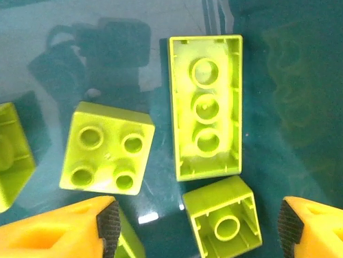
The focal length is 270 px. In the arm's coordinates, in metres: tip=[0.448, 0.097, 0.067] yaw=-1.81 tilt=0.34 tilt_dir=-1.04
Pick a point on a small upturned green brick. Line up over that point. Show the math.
Small upturned green brick: pixel (222, 219)
Where the gripper would land: (181, 168)
Offset right in the image ≈ 0.019 m
Offset up in the image ≈ -0.025 m
Image right, in the arm's axes = (cos(yaw), sin(yaw)) = (cos(-1.81), sin(-1.81)) = (-0.237, -0.972)
Image up, in the arm's axes = (-sin(yaw), cos(yaw)) = (0.972, -0.237)
Move = offset right * image right + offset up * image up = 0.019 * (-0.237, -0.972) + (-0.025) * (0.972, -0.237) = (-0.029, -0.013) m
Target = tip + move = (0.448, 0.097) + (-0.029, -0.013) = (0.419, 0.084) m
Length of the move = sqrt((-0.029)^2 + (-0.013)^2) = 0.032 m
Lined up before the move (within 0.02 m)? 0.032 >= 0.02, so no
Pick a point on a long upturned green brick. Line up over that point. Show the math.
Long upturned green brick: pixel (206, 107)
Where the gripper would land: (181, 168)
Offset right in the image ≈ 0.013 m
Offset up in the image ≈ 0.028 m
Image right, in the arm's axes = (cos(yaw), sin(yaw)) = (cos(-1.81), sin(-1.81)) = (-0.237, -0.972)
Image up, in the arm's axes = (-sin(yaw), cos(yaw)) = (0.972, -0.237)
Move = offset right * image right + offset up * image up = 0.013 * (-0.237, -0.972) + 0.028 * (0.972, -0.237) = (0.024, -0.019) m
Target = tip + move = (0.448, 0.097) + (0.024, -0.019) = (0.472, 0.078) m
Length of the move = sqrt(0.024^2 + (-0.019)^2) = 0.031 m
Lined up before the move (within 0.02 m)? 0.031 >= 0.02, so no
